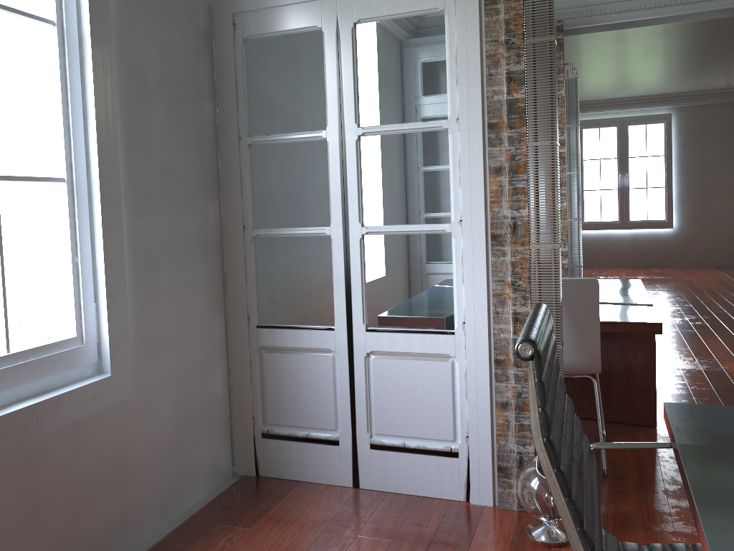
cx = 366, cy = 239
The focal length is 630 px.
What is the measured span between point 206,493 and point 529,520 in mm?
1421

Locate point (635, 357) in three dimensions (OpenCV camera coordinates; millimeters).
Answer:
(1481, 649, 3502)

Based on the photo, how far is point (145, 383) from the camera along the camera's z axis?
251cm

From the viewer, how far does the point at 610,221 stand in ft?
37.2

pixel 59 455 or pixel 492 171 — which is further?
pixel 492 171

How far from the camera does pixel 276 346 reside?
2.97 metres

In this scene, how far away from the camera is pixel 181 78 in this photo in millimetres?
2765

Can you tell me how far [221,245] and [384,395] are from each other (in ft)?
3.42

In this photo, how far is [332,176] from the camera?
9.24 feet

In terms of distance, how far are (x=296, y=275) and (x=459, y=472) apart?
3.67 ft

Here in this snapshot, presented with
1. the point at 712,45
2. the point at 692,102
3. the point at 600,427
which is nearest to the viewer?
the point at 600,427

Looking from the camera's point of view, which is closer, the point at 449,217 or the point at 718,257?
the point at 449,217

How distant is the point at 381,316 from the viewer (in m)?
2.79

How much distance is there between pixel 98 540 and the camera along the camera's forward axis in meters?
2.26

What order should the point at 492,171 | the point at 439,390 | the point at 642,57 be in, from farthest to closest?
the point at 642,57 > the point at 439,390 > the point at 492,171

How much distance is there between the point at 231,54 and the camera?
2.94 metres

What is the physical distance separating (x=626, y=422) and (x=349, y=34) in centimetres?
257

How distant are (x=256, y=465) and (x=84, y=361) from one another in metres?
1.10

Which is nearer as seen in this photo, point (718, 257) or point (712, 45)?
point (712, 45)

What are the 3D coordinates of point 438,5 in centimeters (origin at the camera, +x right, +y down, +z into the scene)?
(29, -96, 261)

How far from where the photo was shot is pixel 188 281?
110 inches

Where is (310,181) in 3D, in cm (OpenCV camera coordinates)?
(-25, -26, 287)

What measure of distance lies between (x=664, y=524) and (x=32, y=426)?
2307mm
